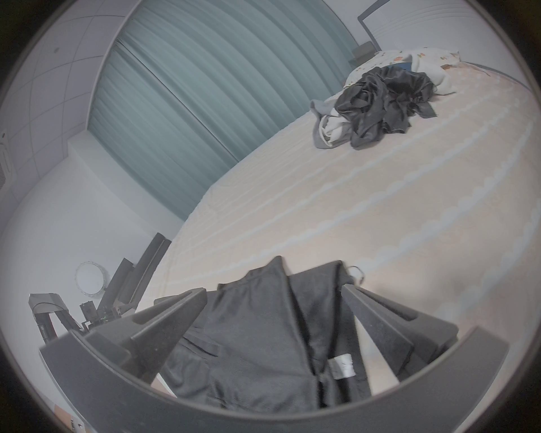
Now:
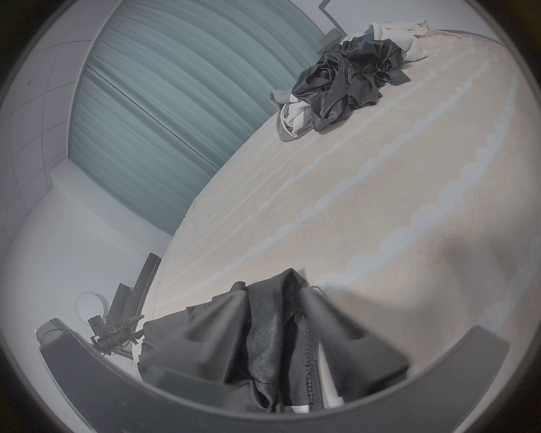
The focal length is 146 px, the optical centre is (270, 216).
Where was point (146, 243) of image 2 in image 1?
[155, 223]
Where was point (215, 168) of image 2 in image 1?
[235, 159]
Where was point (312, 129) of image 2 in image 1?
[346, 143]
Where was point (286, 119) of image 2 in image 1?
[324, 129]
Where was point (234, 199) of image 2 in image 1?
[266, 193]
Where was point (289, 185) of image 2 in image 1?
[327, 189]
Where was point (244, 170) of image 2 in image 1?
[274, 167]
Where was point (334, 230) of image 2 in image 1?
[367, 228]
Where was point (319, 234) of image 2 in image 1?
[355, 231]
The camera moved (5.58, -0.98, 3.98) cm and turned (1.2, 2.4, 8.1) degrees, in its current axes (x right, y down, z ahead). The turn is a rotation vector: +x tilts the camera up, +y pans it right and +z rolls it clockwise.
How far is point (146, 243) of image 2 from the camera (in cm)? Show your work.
Match in image 1: (155, 223)
Lens distortion: too large to triangulate
Depth by eye ~ 180.1 cm
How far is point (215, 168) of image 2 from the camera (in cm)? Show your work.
Match in image 1: (235, 159)
Lens distortion: small
With the camera's turn undone = (235, 159) rotated by (-1.2, -2.4, -8.1) degrees = (221, 168)
Parallax in x = 221 - 215 = 6 px, too small to triangulate
Depth by eye ~ 155.2 cm
